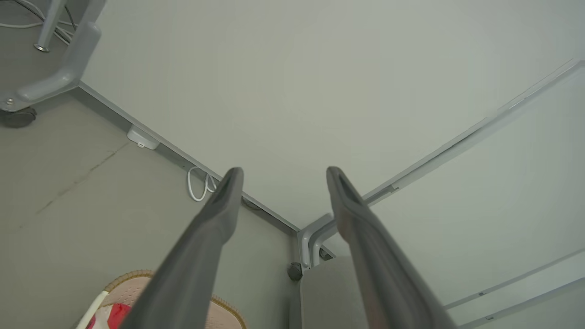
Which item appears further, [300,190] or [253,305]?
[300,190]

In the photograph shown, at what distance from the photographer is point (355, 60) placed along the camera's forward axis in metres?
0.599

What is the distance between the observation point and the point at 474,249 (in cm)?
110.4

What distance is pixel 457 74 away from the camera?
0.625 m

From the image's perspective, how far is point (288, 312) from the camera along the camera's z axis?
748 millimetres

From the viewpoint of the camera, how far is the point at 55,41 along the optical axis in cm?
70.4

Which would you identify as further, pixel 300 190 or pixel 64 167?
pixel 300 190

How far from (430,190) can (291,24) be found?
2.570 feet

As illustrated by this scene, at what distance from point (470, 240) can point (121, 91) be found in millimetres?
1544

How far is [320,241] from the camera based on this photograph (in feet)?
3.282

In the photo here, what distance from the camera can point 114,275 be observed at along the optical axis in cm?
46.1

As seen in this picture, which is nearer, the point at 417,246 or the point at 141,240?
the point at 141,240

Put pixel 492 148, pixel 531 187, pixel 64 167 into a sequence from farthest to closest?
pixel 531 187 → pixel 492 148 → pixel 64 167

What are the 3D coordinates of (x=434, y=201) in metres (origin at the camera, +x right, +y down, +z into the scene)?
(0.579, 0.180, 0.901)

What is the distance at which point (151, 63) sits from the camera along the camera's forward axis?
0.583 metres

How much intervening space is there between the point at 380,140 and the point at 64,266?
2.797ft

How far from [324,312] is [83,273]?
0.557 meters

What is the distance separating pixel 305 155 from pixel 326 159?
0.075 m

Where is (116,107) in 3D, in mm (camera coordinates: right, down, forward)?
(-522, -148, 643)

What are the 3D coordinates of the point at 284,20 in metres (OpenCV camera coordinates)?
(-0.019, -0.335, 0.542)

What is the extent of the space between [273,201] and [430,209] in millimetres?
656

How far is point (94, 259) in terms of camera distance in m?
0.453

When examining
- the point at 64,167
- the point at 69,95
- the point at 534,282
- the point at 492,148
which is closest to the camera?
the point at 64,167
